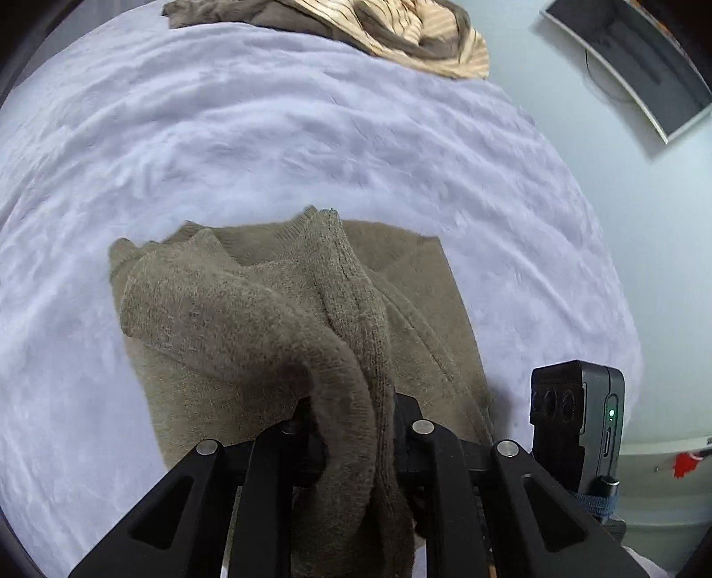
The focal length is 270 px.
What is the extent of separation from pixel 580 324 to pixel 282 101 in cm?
44.1

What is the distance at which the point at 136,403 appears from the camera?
0.447 ft

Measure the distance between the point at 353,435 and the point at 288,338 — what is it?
0.041 meters

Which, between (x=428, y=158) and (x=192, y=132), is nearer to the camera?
(x=192, y=132)

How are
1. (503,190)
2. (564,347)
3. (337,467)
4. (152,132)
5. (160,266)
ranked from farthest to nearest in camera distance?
(503,190), (564,347), (152,132), (160,266), (337,467)

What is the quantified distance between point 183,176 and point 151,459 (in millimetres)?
224

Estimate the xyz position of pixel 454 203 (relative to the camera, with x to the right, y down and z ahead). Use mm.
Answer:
(101, -105, 263)

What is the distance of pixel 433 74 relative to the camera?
302 mm

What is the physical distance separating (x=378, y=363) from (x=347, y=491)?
0.048 metres

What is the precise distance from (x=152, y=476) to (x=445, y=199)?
35.7 centimetres

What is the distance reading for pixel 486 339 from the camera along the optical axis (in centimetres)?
22.5

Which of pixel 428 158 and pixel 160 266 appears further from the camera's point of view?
pixel 428 158

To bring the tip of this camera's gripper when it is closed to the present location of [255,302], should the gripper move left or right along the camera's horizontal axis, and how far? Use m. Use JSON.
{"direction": "left", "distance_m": 0.039}

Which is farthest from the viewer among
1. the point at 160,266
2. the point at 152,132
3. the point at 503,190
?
the point at 503,190

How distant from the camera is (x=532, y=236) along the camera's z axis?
288mm

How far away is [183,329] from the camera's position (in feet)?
0.319

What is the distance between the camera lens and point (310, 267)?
0.128 m

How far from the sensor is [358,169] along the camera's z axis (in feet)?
0.769

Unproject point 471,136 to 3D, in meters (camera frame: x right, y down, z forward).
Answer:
(0.149, -0.221, 0.294)

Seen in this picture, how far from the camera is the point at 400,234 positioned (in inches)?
8.48

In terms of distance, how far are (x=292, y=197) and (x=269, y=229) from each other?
42 millimetres

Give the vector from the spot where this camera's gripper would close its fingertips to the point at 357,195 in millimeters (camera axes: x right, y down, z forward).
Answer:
(0, -129, 98)

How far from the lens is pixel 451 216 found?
258mm

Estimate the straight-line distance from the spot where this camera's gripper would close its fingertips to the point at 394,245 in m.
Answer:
0.117

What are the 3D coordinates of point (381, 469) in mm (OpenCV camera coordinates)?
(7, 53, 76)

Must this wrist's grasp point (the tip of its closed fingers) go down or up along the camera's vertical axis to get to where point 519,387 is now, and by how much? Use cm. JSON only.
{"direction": "down", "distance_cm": 4.5}

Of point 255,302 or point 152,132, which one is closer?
point 255,302
